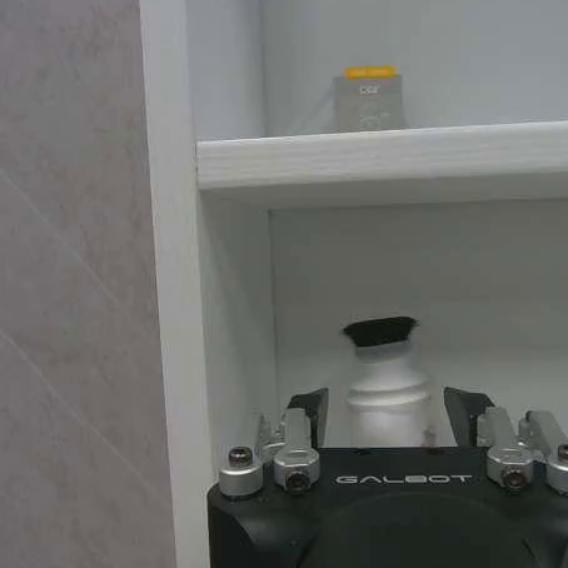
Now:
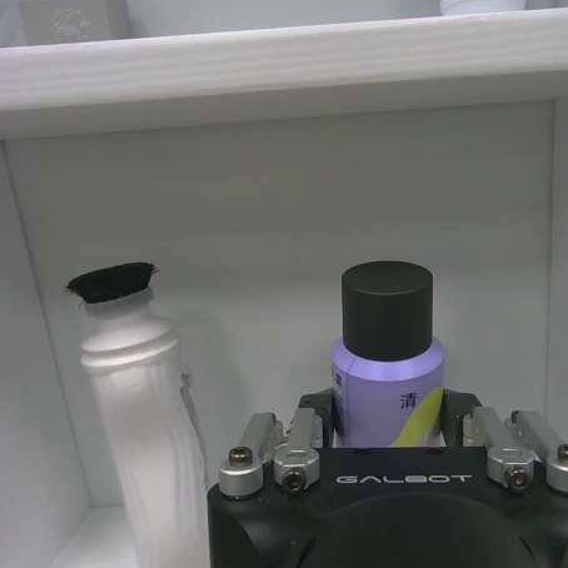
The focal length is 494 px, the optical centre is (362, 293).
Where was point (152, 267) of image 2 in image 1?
[413, 321]
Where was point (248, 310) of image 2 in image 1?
[455, 373]
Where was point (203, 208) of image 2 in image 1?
[429, 275]
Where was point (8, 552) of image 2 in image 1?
out of view
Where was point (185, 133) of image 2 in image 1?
[424, 209]
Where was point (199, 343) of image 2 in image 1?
hidden
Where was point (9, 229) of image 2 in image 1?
[263, 278]
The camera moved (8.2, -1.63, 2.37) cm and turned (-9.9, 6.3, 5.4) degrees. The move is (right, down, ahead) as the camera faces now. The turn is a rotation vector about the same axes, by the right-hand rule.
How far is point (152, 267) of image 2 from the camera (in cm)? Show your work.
Match in image 1: (413, 321)
Lens distortion: small
With the camera's turn undone = (413, 321) rotated by (9.9, -6.3, -5.4) degrees = (357, 233)
Shift in x = 357 - 152 = 205 px
Pixels from centre = 357 - 362 = -5 px
Depth = (focal length * move right - pixels from centre * move ahead) / shift = (494 * 8.2 - (-5) * 2.37) / 205 = (4050.8 - (-11.85)) / 205 = 4062.65 / 205 = 19.8 cm
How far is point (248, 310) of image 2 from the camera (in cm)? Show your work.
Match in image 1: (455, 373)
Lens distortion: small
With the camera's turn undone = (455, 373) rotated by (9.9, -6.3, -5.4) degrees = (402, 280)
Shift in x = 402 - 248 = 154 px
Pixels from centre = 402 - 362 = 40 px
Depth = (focal length * move right - pixels from centre * move ahead) / shift = (494 * 8.2 - 40 * 2.37) / 154 = (4050.8 - 94.8) / 154 = 3956 / 154 = 25.7 cm
